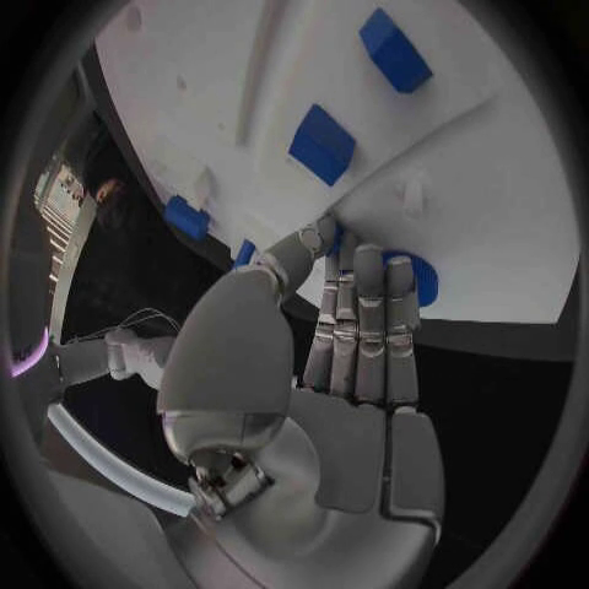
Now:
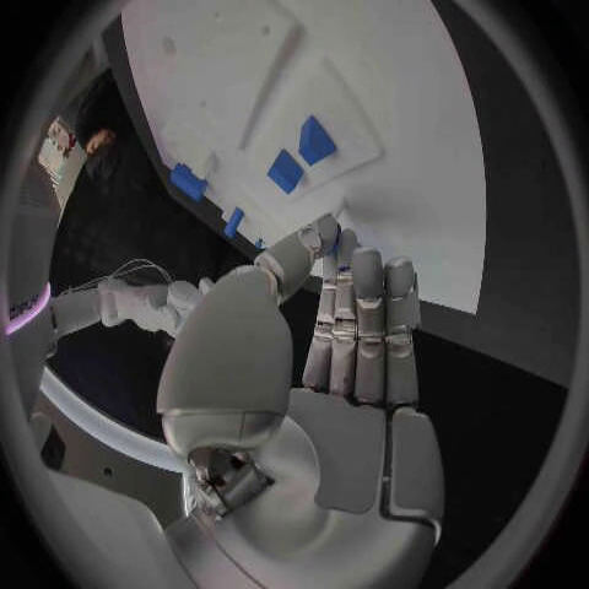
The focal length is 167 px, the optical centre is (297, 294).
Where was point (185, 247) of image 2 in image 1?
[199, 293]
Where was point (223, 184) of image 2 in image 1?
[226, 213]
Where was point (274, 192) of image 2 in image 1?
[294, 205]
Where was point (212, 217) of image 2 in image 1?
[222, 258]
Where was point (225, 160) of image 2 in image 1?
[222, 174]
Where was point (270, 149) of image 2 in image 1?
[287, 122]
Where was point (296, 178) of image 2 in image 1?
[342, 153]
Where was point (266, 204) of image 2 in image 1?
[284, 228]
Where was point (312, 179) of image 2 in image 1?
[364, 161]
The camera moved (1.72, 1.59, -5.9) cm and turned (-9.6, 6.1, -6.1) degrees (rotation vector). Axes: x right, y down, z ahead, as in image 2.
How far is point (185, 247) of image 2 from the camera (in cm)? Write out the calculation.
Match in image 1: (199, 293)
Lens distortion: too large to triangulate
Depth ~ 85.6 cm
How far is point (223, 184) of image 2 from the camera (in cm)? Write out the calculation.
Match in image 1: (226, 213)
Lens distortion: too large to triangulate
Depth ~ 21.1 cm
